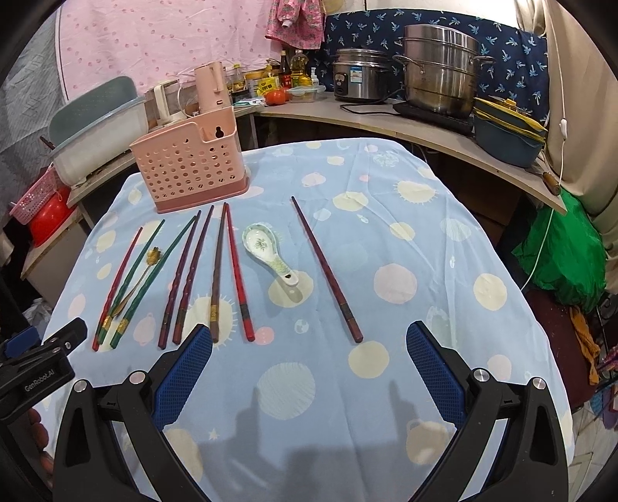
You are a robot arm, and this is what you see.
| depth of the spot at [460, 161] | 0.547 m. |
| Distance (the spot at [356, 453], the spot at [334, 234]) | 0.236 m. |
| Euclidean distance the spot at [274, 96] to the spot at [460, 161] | 0.804 m. |
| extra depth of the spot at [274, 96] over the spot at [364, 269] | 0.620 m. |
